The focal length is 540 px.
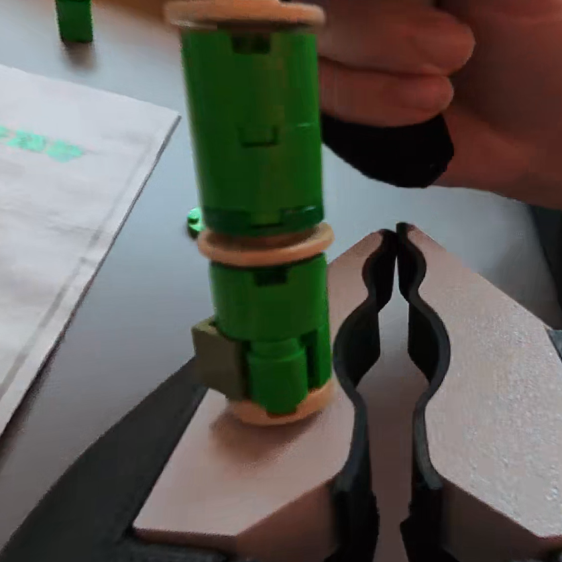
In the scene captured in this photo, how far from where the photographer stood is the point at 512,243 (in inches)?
10.40

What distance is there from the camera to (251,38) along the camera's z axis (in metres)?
0.060

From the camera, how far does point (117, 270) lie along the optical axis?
216mm

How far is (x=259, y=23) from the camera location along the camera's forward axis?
2.33 inches

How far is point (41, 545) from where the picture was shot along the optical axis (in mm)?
72

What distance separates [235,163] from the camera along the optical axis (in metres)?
0.064
